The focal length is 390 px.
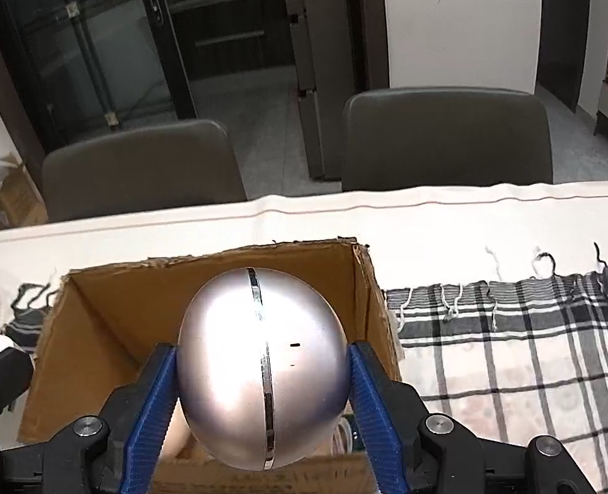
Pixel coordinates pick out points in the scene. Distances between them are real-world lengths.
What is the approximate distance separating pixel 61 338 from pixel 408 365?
0.30 metres

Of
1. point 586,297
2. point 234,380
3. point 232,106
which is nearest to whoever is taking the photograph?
point 234,380

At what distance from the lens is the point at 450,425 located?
77mm

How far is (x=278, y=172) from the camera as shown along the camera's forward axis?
6.355 feet

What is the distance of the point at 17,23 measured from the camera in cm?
105.3

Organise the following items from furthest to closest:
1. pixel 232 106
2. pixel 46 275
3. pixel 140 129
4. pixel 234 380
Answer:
pixel 232 106 → pixel 140 129 → pixel 46 275 → pixel 234 380

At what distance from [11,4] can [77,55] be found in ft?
1.33

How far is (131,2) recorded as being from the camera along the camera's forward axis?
3.559 ft

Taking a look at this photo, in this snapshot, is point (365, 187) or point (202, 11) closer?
point (365, 187)

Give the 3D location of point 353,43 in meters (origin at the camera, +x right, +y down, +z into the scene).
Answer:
(0.205, -0.779, 1.342)

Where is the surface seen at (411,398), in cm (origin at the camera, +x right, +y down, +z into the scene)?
(2.8, 3.8, 9.0)

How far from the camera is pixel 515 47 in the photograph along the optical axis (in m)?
1.11

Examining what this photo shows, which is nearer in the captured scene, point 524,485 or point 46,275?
point 524,485

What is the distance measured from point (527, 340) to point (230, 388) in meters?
0.37

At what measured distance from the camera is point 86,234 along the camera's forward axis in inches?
21.99

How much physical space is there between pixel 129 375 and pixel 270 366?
1.013 ft

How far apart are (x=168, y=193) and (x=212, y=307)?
0.52 meters

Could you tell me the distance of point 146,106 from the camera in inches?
55.30

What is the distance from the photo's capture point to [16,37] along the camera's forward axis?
1085 mm

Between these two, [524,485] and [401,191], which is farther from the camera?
[401,191]

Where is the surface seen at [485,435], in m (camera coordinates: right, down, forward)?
(0.165, 0.164, 0.289)

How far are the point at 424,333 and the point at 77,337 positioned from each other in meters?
0.32

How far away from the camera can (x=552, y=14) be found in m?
2.18
